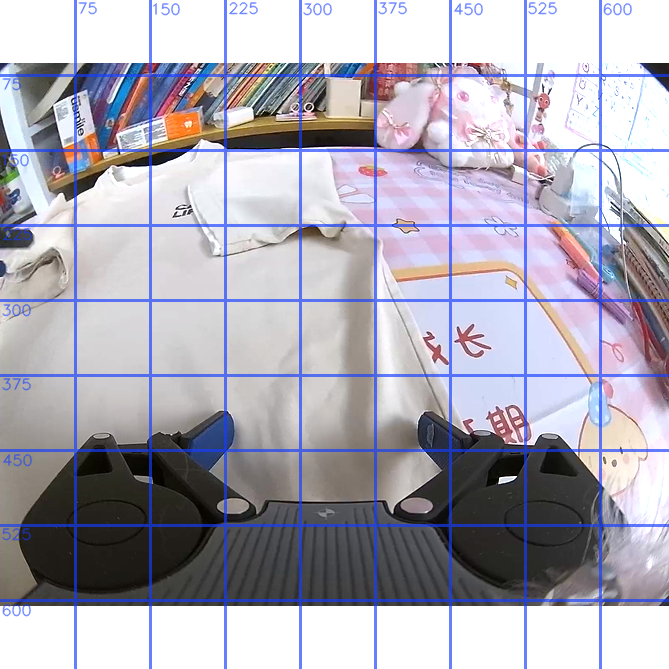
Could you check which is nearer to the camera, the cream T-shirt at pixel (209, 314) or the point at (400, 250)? the cream T-shirt at pixel (209, 314)
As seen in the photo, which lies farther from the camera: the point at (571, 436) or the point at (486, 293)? the point at (486, 293)
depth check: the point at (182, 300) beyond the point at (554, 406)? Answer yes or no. yes
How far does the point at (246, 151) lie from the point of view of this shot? 39 centimeters
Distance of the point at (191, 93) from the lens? 36 centimeters
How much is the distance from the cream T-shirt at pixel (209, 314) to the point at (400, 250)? 16 centimeters
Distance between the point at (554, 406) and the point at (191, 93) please 61 centimeters
